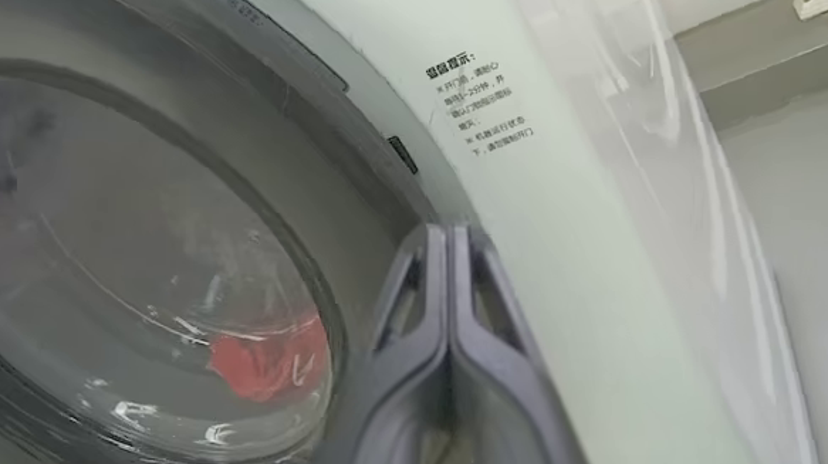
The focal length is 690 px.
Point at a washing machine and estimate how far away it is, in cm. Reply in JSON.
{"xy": [88, 0], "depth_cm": 26.2}
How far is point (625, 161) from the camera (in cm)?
34.0
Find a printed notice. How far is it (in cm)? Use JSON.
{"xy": [473, 88], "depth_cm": 30.0}
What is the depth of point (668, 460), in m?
0.39
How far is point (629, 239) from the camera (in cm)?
32.0
